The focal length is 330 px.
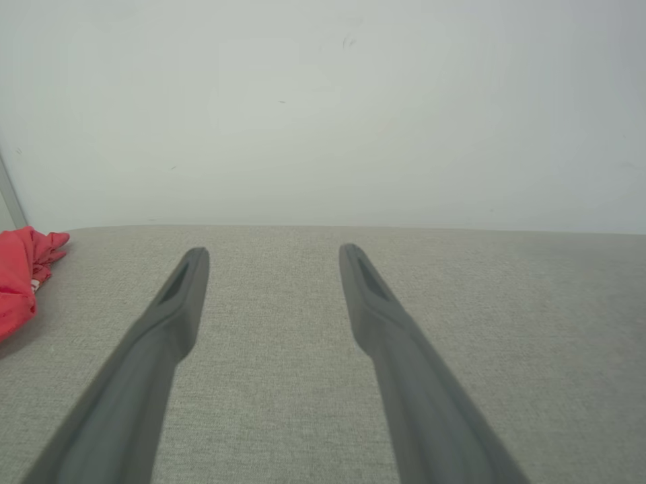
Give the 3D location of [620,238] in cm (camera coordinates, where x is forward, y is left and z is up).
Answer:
(50.8, -43.5, 0.6)

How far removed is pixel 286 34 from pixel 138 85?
0.27m

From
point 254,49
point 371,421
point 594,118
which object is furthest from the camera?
point 594,118

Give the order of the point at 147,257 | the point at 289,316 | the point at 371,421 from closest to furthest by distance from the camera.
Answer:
the point at 371,421
the point at 289,316
the point at 147,257

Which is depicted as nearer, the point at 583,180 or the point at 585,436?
the point at 585,436

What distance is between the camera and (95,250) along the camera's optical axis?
0.40m

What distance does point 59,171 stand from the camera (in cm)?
59.0

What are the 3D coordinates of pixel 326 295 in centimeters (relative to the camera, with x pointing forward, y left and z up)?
(33.0, -0.2, -5.3)

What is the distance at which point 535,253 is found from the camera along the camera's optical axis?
435 mm

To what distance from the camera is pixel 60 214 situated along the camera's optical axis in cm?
63.5

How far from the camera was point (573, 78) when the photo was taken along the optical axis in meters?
0.57

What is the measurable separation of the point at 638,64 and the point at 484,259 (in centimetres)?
49.6

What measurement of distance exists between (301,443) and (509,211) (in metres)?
0.63

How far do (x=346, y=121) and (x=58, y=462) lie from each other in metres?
0.59

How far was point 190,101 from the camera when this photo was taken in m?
0.55

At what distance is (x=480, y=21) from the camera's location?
52.4cm

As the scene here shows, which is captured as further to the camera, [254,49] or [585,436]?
[254,49]

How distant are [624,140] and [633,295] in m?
0.43

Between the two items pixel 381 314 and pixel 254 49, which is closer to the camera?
pixel 381 314

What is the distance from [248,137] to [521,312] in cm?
48.5

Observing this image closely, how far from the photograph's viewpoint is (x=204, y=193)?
2.057 ft

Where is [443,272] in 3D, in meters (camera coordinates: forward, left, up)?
(0.380, -0.131, -0.034)

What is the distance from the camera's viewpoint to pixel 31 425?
0.20m
